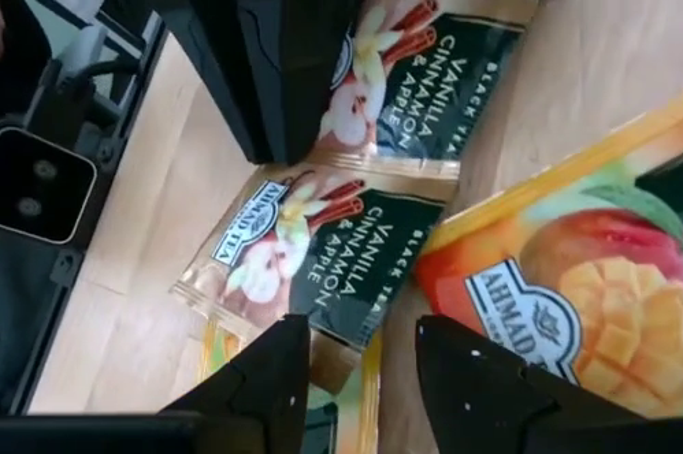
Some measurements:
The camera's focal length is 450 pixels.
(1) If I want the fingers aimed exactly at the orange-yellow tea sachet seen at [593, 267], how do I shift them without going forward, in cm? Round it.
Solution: Correction is 5 centimetres to the right and 2 centimetres up.
